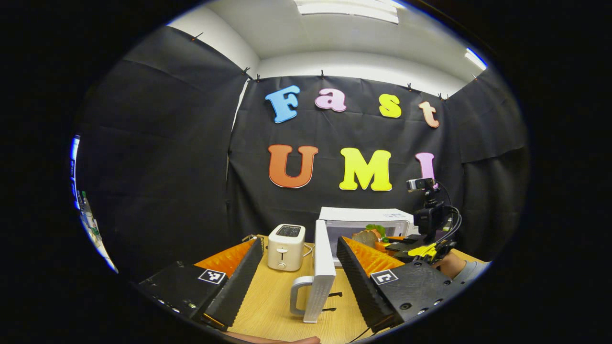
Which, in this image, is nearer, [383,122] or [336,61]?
[383,122]

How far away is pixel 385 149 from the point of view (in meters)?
0.863

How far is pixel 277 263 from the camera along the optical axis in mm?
419

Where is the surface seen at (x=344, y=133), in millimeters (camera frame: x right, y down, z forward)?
(253, -297, 915)

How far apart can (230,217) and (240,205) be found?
0.123m

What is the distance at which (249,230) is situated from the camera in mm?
865

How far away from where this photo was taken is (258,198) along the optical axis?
87.0 cm

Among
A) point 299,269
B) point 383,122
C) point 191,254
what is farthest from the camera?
point 383,122

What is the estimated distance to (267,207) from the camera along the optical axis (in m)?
0.863

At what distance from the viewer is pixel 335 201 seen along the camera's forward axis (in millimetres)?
847

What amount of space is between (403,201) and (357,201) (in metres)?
0.304

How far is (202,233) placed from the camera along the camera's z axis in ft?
2.223

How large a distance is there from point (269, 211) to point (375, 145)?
0.795 metres

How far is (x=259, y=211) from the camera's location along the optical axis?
862mm

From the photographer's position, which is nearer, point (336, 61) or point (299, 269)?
point (299, 269)

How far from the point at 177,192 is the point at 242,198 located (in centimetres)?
40.3

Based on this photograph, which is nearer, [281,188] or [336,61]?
[281,188]

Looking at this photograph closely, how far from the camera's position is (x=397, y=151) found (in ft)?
2.770

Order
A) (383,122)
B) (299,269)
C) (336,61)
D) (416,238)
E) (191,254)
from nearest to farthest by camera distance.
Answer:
(416,238) → (299,269) → (191,254) → (383,122) → (336,61)

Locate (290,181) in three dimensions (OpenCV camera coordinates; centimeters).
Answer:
(-8.2, 4.6, 88.1)

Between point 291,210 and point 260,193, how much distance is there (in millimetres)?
214

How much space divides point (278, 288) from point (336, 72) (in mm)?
1541

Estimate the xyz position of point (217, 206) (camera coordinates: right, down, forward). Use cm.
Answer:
(-52.2, 21.8, 79.8)
